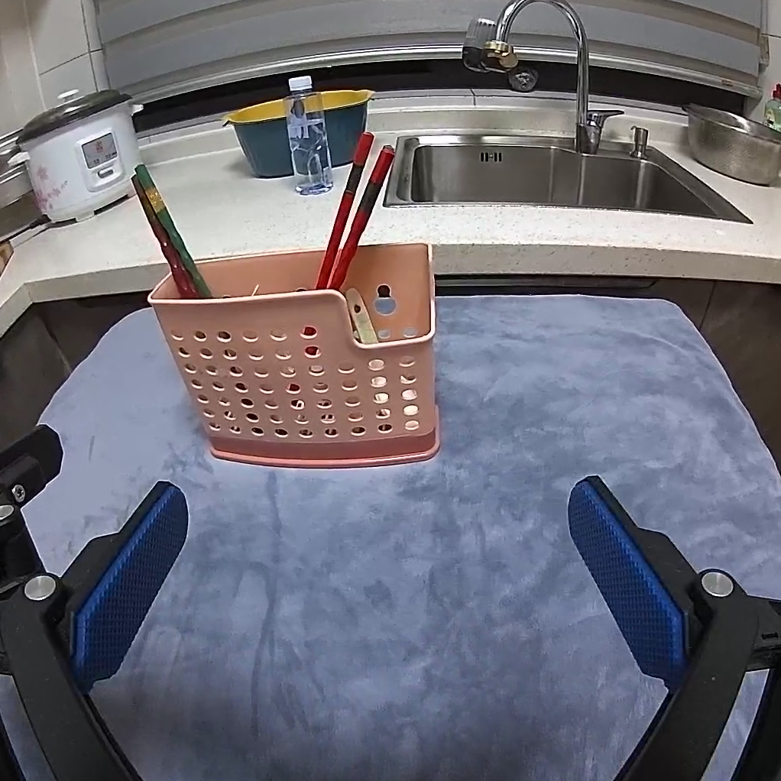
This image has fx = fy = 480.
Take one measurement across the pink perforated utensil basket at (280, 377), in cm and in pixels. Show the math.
Physical size ≈ 15.7 cm
Edges: (288, 252), (304, 466)
Size in the image = sqrt((304 - 288)^2 + (466 - 252)^2) = 215 px
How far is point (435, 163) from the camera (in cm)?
91.3
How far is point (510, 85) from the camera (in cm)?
93.9
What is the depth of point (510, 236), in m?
0.51
